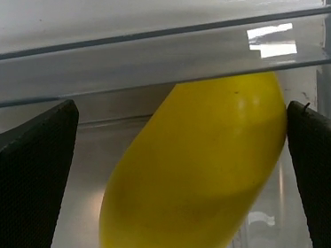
The separation between the fingertips and the yellow lemon at x=195, y=180 measures 1.1 in.
